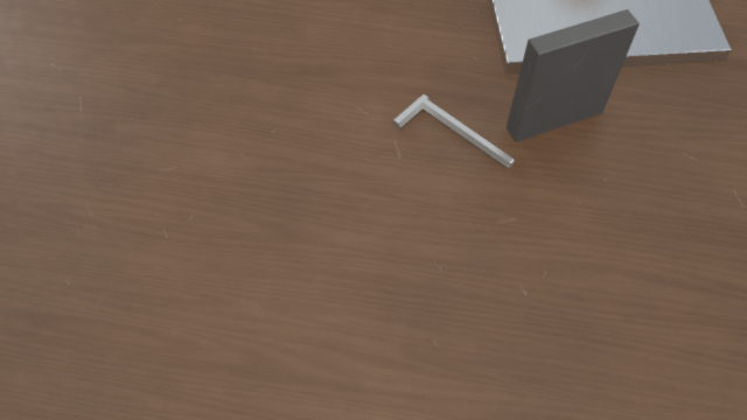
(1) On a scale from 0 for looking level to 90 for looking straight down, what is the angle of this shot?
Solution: 58°.
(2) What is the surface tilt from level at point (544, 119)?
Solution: 90°.
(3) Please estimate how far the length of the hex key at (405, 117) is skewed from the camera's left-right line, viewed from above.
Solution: 43°.
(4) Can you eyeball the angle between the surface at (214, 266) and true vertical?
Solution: 90°.
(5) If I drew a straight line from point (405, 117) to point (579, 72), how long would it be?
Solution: 0.085m.
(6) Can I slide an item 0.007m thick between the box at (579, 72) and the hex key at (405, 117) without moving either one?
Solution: Yes.
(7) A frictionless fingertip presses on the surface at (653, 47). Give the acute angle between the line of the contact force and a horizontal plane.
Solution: 89°.
